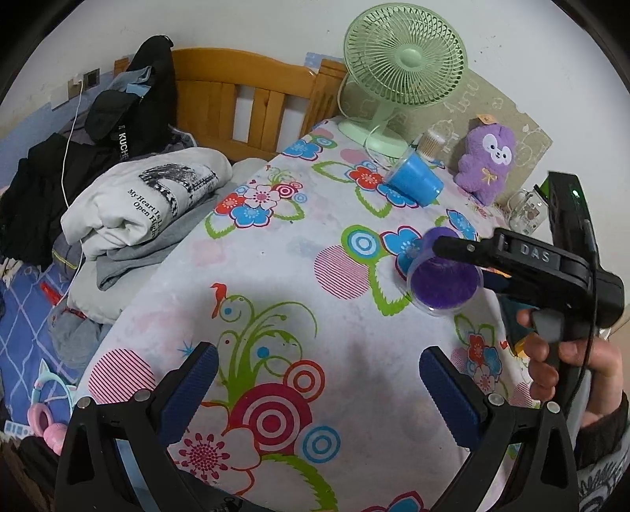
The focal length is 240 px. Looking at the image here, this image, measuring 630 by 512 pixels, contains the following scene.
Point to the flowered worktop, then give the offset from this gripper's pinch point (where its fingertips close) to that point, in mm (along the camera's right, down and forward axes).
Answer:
[275,252], offset (-39, -56, 94)

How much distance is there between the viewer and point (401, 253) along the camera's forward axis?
0.272 metres

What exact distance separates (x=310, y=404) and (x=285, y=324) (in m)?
0.065

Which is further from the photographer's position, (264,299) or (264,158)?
(264,158)

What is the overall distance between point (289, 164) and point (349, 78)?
0.366 m

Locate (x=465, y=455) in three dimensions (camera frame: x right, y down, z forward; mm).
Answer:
(139, 171, 147)

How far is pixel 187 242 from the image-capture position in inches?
7.98

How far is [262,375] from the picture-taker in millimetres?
159

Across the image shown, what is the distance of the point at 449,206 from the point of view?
396 mm

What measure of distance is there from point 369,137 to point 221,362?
1.567ft

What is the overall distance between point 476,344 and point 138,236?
470mm

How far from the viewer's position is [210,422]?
129 millimetres

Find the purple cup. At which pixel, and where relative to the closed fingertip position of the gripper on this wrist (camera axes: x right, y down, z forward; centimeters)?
(445, 284), offset (13.3, -2.5, 9.6)

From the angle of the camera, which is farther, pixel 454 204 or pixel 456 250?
pixel 454 204

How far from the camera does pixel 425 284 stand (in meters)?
0.232

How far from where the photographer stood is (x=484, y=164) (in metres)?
0.424

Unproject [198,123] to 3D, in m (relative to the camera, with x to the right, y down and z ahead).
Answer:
(-0.401, -0.510, 0.630)

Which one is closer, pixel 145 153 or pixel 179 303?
pixel 179 303

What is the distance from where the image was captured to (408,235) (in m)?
0.299
